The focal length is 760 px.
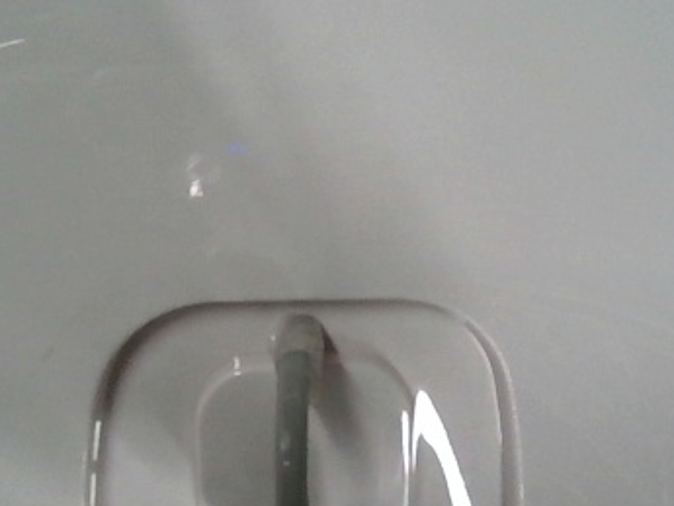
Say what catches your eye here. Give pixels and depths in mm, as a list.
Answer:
- handle [294, 407]: 146 mm

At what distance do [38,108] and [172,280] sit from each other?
4.2cm

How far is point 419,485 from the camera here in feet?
0.557

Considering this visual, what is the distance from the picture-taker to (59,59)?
0.477ft

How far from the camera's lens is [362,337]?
164 mm

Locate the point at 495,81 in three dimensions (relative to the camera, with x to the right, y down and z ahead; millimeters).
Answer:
(30, -33, 148)

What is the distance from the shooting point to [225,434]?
16.2 cm

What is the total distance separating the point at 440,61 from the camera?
0.480ft

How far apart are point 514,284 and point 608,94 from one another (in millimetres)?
42

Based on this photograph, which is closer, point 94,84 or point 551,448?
point 94,84

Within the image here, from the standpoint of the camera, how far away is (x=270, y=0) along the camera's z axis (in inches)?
5.59

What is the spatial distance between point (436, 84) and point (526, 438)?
80mm

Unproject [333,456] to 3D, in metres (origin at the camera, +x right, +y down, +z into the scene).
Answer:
(-0.001, 0.045, 0.166)

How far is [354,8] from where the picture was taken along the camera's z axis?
14.3cm

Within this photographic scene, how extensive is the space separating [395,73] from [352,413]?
2.85 inches

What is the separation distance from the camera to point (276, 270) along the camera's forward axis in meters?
0.156
